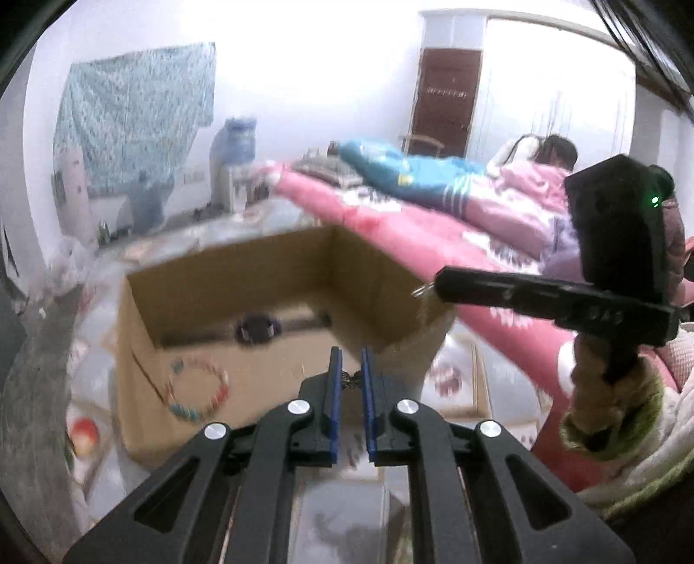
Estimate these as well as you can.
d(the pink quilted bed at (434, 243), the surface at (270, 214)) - 40.6 centimeters
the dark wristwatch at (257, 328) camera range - 33.2 centimeters
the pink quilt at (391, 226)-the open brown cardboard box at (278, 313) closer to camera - the open brown cardboard box
